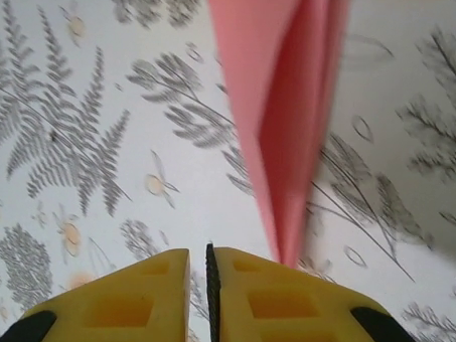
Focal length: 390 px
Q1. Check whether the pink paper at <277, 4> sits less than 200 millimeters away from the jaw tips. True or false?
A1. True.

